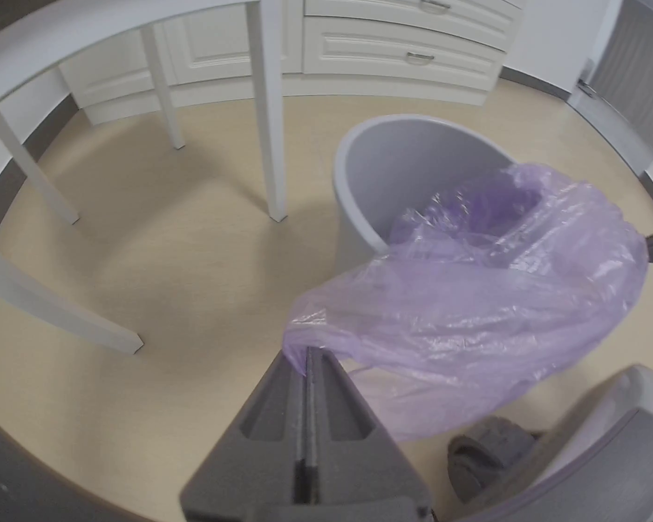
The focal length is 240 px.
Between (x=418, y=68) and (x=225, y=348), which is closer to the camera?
(x=225, y=348)

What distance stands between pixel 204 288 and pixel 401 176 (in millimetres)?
339

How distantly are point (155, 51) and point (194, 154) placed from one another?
26.2cm

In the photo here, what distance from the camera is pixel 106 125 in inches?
21.54

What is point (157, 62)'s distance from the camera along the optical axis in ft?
1.028

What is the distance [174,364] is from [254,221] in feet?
0.916

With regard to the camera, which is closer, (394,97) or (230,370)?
(230,370)

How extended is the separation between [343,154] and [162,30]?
722 millimetres

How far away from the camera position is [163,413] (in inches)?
10.59

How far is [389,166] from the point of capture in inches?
10.74

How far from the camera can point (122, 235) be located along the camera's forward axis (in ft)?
1.256

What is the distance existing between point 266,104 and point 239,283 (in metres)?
0.269

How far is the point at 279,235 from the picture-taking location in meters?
0.427

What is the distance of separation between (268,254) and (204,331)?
162 millimetres

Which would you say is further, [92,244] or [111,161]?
[111,161]

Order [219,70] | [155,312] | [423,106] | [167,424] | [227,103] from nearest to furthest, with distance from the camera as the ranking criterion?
[167,424], [155,312], [219,70], [227,103], [423,106]

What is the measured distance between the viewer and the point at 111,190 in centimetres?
43.0

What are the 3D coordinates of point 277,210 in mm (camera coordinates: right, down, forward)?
(-85, -88, 407)

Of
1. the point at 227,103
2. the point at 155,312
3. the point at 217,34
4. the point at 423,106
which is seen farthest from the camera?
the point at 423,106

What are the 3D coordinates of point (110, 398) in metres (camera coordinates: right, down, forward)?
(-0.314, 0.224, 0.258)

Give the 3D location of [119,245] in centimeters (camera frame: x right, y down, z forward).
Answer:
(-40.2, -1.7, 37.3)

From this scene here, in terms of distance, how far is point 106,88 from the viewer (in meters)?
0.452

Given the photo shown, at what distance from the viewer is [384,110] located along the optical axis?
0.694 meters
